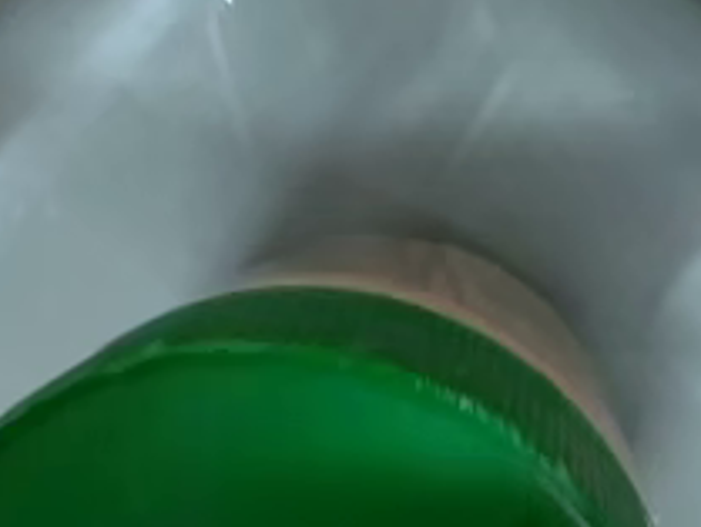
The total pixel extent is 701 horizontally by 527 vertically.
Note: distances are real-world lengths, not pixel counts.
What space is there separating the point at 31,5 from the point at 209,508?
0.101 meters

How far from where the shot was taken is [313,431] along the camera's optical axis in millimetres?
81

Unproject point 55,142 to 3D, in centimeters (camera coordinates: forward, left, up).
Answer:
(17.0, 4.6, 1.9)

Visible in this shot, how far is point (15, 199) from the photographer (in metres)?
0.172

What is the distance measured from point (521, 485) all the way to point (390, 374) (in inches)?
0.48

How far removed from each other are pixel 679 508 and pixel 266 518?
3.90 inches

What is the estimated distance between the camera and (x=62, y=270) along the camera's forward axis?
17.3 centimetres

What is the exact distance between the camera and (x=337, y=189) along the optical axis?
16.6cm

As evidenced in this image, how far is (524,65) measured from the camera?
159 millimetres

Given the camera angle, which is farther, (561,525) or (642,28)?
(642,28)

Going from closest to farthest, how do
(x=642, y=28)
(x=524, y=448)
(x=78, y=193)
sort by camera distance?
(x=524, y=448) < (x=642, y=28) < (x=78, y=193)

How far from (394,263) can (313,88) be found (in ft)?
0.103

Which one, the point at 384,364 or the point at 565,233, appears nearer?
the point at 384,364

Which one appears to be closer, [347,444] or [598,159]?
[347,444]

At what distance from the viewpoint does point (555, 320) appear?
16.0 centimetres

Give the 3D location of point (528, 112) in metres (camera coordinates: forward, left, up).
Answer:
(0.160, -0.026, 0.022)

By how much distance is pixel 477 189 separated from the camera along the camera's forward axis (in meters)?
0.163

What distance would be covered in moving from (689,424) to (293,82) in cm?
7.8

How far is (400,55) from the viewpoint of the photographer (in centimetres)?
16.2

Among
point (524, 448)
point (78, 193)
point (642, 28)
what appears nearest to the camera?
point (524, 448)

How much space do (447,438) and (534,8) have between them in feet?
0.304

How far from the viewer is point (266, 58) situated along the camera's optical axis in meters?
0.165

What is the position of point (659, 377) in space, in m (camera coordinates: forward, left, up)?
(0.162, -0.046, -0.017)
